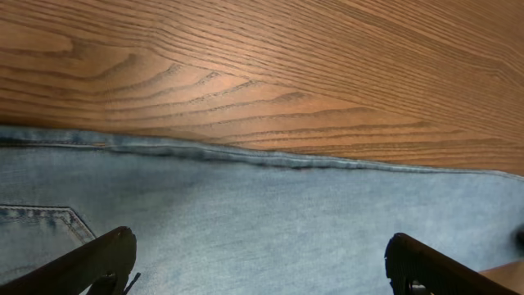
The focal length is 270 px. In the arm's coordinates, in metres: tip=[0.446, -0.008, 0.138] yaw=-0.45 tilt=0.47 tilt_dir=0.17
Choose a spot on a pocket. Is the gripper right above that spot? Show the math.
Pocket: at (42, 230)
Spot straight below the gripper: (195, 157)
Gap right in the image ≈ -0.113 m
Gap up in the image ≈ -0.046 m
Image right, in the arm's axes = (cos(yaw), sin(yaw)) = (cos(-0.45), sin(-0.45)) = (0.900, -0.435)
Image up, in the arm's axes = (-sin(yaw), cos(yaw)) = (0.435, 0.900)
Move = gap right × image right + gap up × image up = -0.113 × (0.900, -0.435) + (-0.046) × (0.435, 0.900) = (-0.122, 0.008) m
New position = tip + move = (0.446, -0.008) + (-0.122, 0.008) = (0.324, 0.000) m
Length of the move = √((-0.122)² + 0.008²) = 0.122 m
Lined up (within 0.02 m)? 0.122 ≥ 0.02, so no
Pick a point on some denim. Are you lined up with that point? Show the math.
Denim: at (254, 222)
Spot straight below the gripper: (195, 157)
Gap right in the image ≈ 0.054 m
Gap up in the image ≈ -0.070 m
Image right, in the arm's axes = (cos(yaw), sin(yaw)) = (cos(-0.45), sin(-0.45)) = (0.900, -0.435)
Image up, in the arm's axes = (-sin(yaw), cos(yaw)) = (0.435, 0.900)
Move = gap right × image right + gap up × image up = 0.054 × (0.900, -0.435) + (-0.070) × (0.435, 0.900) = (0.018, -0.086) m
New position = tip + move = (0.446, -0.008) + (0.018, -0.086) = (0.464, -0.094) m
Length of the move = √(0.018² + (-0.086)²) = 0.088 m
Lined up (within 0.02 m)? 0.088 ≥ 0.02, so no
